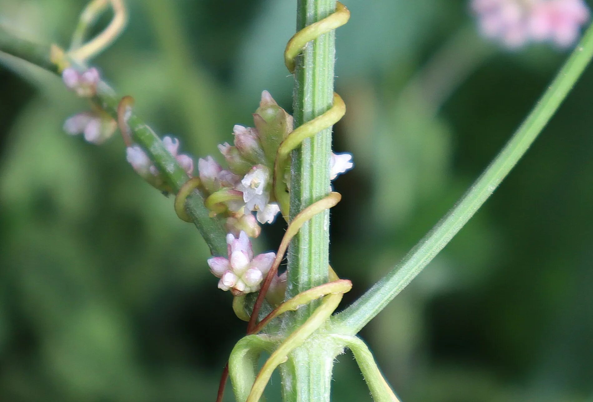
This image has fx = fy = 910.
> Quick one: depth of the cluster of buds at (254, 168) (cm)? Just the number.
10.9
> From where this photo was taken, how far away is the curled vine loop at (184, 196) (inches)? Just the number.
4.6
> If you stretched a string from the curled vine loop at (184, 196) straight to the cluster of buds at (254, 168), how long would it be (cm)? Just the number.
1.3
